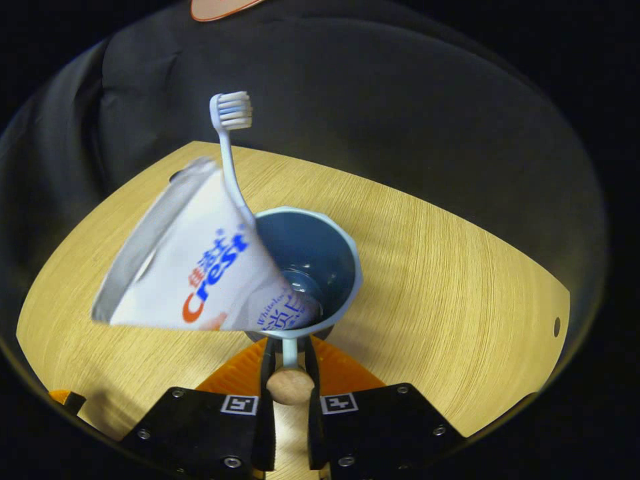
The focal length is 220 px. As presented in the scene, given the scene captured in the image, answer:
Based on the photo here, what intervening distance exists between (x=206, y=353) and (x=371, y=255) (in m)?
0.264

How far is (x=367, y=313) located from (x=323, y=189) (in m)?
0.256

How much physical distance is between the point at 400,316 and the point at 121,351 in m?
0.389

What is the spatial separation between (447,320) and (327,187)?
0.322m

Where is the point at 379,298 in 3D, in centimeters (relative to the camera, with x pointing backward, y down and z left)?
(-25.8, 8.3, -7.8)

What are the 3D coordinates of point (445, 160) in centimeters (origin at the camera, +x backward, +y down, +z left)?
(-29.3, -15.0, -21.8)

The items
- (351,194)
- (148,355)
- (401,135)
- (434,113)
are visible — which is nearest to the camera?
(148,355)

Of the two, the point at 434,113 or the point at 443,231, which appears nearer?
the point at 434,113

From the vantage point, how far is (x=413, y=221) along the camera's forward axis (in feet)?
1.157

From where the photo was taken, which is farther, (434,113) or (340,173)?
(340,173)

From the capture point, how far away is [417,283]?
0.278 m

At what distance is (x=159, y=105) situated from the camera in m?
0.382

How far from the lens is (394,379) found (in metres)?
0.187

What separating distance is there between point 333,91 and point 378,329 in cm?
38.9

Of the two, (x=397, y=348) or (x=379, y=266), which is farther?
(x=379, y=266)

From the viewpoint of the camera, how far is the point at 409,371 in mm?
195

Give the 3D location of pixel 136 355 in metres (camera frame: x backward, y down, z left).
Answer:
(-0.160, 0.177, 0.234)

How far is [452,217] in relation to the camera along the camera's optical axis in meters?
0.372

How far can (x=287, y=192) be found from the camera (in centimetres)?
37.1

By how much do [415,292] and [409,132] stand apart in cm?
27.3

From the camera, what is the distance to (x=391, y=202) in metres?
0.378

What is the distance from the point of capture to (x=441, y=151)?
0.283 metres

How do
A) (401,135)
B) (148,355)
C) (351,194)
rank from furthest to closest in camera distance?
(351,194) > (401,135) > (148,355)
